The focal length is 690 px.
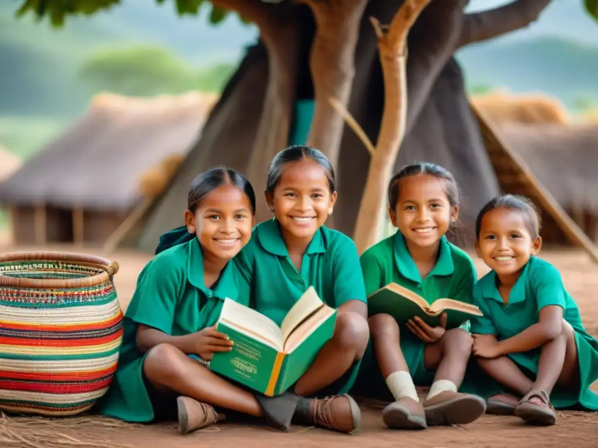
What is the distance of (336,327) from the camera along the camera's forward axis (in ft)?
6.55

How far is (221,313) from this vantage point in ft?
6.25

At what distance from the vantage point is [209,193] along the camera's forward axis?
2.17 meters

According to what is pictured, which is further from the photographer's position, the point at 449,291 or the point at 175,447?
the point at 449,291

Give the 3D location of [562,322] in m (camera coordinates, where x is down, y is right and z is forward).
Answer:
(0.32, 0.84, 2.20)

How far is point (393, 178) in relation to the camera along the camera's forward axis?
2.43 m

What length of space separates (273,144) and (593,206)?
650cm

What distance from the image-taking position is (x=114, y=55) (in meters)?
20.2

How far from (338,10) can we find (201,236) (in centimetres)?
297

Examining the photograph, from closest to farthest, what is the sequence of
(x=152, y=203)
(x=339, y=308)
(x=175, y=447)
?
(x=175, y=447)
(x=339, y=308)
(x=152, y=203)

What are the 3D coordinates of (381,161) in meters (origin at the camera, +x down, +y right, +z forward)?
(-0.41, 0.54, 4.57)

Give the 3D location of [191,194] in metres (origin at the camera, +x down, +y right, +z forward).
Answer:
(-0.10, -0.35, 2.23)

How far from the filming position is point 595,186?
33.4 feet

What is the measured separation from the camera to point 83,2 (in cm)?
527

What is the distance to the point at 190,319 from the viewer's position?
2.12 meters

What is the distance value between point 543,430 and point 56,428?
1.39m

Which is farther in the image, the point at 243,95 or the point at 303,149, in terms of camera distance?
the point at 243,95

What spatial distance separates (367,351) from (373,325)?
0.45ft

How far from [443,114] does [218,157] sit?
2.20 metres

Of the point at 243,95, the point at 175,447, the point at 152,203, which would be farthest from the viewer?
the point at 152,203

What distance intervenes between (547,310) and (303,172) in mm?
882

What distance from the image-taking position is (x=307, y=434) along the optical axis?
1951mm

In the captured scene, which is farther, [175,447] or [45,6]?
[45,6]
